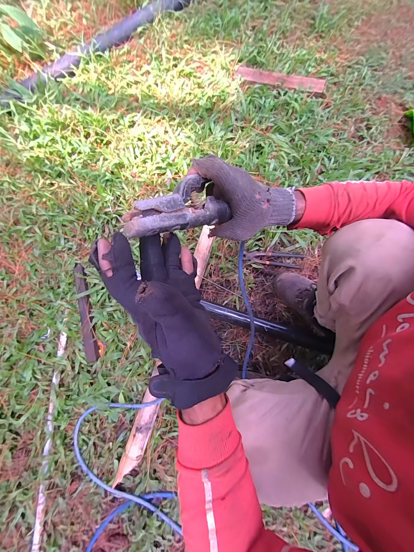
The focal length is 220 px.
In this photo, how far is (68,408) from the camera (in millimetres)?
661

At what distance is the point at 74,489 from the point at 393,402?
855 millimetres

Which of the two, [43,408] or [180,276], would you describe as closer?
[180,276]

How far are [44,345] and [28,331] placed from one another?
0.079 meters

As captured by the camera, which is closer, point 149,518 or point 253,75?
point 149,518

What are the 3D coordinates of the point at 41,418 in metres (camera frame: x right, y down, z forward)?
(-0.506, 0.437, 0.661)

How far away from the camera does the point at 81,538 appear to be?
0.603 m

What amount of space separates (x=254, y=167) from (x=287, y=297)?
0.506m

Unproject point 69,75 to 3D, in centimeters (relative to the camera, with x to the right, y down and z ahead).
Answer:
(-65.4, -95.2, 102.6)

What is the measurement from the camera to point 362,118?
92.8cm

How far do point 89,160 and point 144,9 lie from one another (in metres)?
0.915

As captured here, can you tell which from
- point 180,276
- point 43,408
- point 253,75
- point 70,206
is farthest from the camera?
point 253,75

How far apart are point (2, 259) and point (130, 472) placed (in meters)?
0.857

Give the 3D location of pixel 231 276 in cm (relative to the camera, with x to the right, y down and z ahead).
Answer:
(8.8, 0.1, 77.1)

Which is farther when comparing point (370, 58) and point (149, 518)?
point (370, 58)

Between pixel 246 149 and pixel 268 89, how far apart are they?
14.47 inches

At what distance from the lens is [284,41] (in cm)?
103.1

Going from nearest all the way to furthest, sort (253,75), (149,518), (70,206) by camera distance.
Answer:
(149,518)
(70,206)
(253,75)

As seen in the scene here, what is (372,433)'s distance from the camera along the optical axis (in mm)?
216

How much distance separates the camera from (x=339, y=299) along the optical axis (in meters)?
0.367

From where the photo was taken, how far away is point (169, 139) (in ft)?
2.993

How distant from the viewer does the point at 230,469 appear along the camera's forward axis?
226 millimetres

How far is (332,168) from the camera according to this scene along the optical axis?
854 millimetres
